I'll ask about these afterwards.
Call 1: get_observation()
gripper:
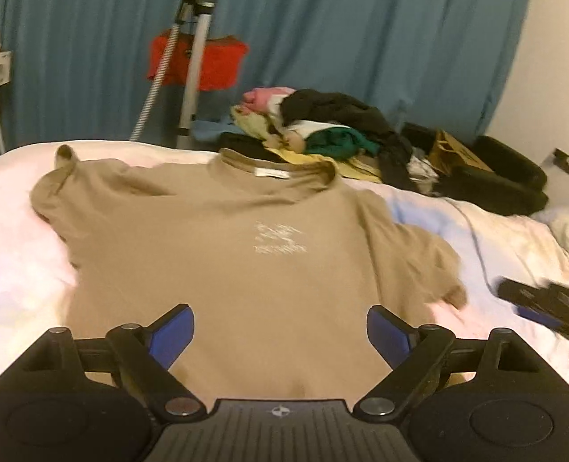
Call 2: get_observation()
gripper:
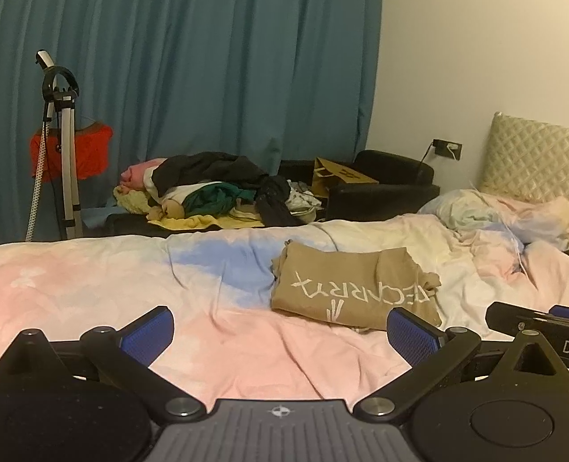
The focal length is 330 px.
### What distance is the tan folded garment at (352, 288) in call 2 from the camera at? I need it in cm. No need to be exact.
59 cm

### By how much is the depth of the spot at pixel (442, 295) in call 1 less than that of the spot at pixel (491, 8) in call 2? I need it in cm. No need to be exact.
76 cm

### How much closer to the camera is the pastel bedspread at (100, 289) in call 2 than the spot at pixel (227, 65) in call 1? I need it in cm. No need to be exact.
62 cm

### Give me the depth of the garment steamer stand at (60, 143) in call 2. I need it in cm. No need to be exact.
99 cm

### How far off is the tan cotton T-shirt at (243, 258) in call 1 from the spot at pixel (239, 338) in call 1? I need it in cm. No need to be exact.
12 cm

